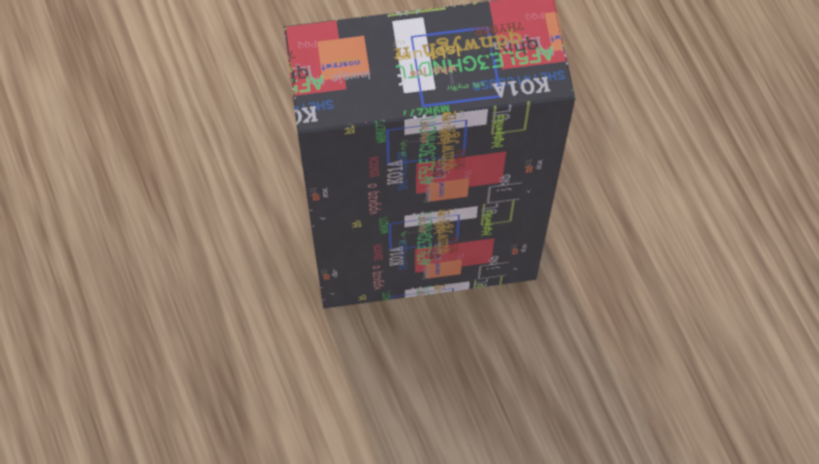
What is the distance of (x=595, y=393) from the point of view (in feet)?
2.08

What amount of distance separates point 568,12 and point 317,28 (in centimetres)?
22.5

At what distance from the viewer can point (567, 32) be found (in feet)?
2.30

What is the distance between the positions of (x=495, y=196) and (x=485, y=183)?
0.01 metres

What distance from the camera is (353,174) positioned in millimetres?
530

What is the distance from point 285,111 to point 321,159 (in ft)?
0.57

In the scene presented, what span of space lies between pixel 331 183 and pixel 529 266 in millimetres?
133

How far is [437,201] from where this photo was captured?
56.2 cm

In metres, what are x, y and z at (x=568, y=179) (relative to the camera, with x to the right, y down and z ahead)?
(0.071, -0.023, 0.672)

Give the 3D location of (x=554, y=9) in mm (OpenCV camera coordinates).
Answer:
(50, -76, 514)

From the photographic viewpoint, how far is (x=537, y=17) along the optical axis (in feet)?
1.68

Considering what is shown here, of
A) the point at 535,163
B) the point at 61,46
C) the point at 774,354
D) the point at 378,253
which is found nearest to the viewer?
the point at 535,163

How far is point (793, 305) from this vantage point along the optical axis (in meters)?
0.65

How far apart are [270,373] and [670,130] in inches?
8.30

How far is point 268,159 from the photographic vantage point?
676mm

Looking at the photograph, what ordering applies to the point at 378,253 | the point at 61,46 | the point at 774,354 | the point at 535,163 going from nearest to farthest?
the point at 535,163 → the point at 378,253 → the point at 774,354 → the point at 61,46

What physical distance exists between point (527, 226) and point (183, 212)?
162mm

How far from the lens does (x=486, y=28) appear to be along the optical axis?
51.1cm

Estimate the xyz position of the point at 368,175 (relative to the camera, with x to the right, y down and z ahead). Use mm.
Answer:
(-14, -20, 532)

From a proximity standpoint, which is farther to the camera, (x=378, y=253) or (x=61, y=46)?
(x=61, y=46)

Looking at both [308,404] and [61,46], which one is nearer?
[308,404]

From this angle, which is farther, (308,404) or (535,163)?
(308,404)

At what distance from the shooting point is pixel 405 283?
634mm
